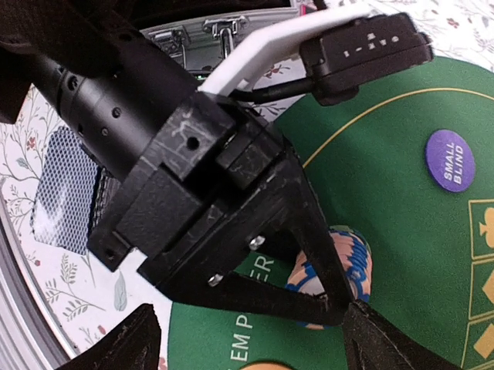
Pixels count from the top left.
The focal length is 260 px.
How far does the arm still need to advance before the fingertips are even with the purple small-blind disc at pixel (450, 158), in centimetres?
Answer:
Roughly 8.1 centimetres ahead of the tips.
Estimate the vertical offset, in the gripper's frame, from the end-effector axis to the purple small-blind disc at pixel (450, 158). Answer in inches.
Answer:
The gripper should go 1.6 inches up.
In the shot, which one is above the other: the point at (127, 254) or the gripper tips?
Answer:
In the shot, the point at (127, 254) is above the gripper tips.
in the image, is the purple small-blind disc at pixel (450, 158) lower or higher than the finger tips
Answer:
In the image, the purple small-blind disc at pixel (450, 158) appears higher than the finger tips.
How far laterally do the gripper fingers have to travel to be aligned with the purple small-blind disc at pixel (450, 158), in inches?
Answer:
Something like 5.7 inches right.
